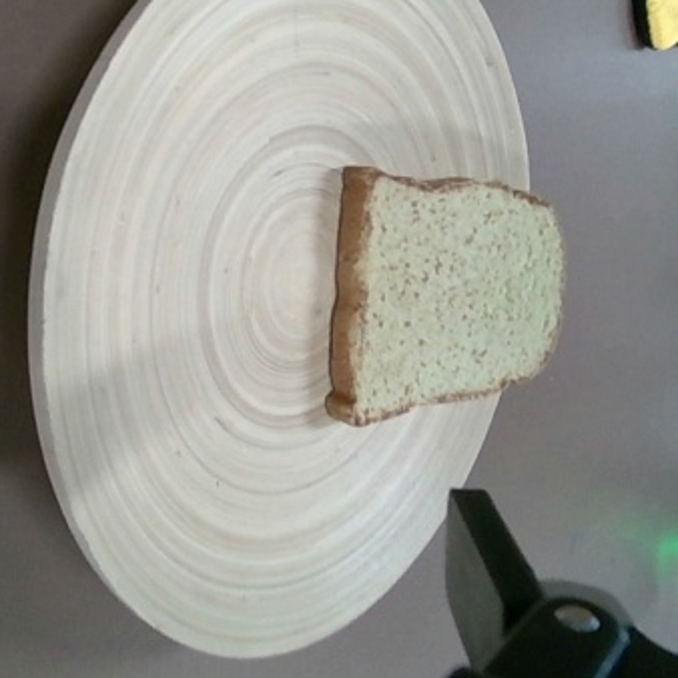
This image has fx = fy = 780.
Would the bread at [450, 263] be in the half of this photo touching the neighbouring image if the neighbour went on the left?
no

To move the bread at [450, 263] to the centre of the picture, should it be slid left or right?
left

